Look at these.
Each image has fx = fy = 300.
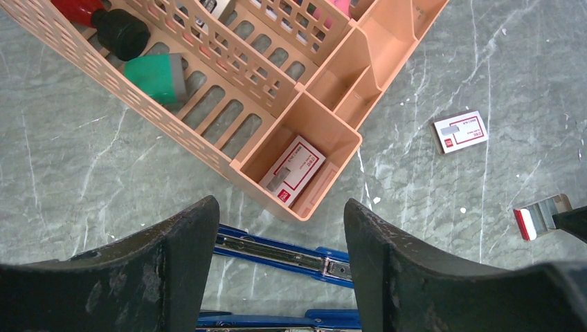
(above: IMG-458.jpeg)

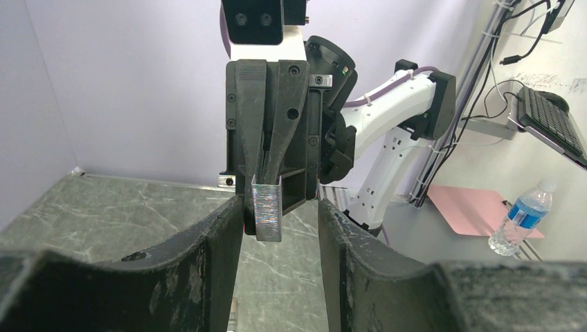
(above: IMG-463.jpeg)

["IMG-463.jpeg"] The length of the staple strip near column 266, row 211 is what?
It comes to about 1.1 inches.
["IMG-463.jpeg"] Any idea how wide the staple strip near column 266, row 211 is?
I'd put it at 0.5 inches.
